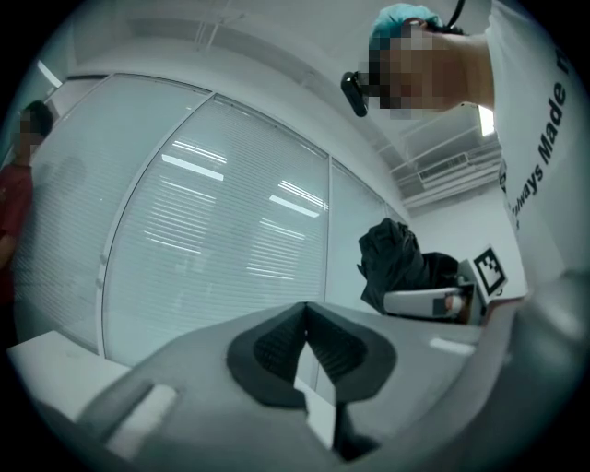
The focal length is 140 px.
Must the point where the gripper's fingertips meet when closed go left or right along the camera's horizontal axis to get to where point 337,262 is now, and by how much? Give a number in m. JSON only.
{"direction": "right", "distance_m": 0.343}

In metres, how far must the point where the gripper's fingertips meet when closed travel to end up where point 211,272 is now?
0.697

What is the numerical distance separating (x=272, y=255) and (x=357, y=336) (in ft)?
2.644

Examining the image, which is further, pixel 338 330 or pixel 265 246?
pixel 265 246

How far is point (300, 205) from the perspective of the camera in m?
1.057

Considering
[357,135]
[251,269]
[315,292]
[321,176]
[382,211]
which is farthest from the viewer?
[357,135]

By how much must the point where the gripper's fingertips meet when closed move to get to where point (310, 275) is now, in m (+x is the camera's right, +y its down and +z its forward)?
(0.090, 0.230, 0.850)

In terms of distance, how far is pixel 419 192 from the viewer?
2539 mm

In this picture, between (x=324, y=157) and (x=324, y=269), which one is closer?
(x=324, y=269)

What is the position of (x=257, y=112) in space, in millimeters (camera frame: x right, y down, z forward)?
(-373, -1194, 1058)

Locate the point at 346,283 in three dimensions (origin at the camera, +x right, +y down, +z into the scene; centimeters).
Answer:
(43.3, 42.0, 113.7)

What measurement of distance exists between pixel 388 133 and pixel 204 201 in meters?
3.167

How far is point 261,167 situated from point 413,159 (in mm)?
3291

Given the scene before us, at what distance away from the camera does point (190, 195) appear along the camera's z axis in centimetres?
64.9

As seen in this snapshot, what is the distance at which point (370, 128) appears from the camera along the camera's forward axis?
2.053 m

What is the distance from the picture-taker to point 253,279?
74.2 centimetres

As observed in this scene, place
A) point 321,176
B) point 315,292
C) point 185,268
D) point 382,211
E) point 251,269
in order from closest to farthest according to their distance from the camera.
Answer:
point 185,268 < point 251,269 < point 315,292 < point 321,176 < point 382,211

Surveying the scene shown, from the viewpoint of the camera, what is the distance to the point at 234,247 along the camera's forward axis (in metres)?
0.730

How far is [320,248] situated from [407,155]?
3087mm

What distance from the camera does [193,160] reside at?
0.683 meters

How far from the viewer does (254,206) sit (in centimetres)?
85.1

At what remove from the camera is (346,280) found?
1.145m

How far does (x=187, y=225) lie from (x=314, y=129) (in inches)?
68.74

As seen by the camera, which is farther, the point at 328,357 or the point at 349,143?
the point at 349,143

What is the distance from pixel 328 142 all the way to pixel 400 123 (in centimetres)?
172.6

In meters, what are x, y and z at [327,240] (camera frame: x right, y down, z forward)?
(0.259, 0.040, 1.130)

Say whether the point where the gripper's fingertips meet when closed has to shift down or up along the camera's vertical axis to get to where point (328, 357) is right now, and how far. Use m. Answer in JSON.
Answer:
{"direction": "down", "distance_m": 0.027}
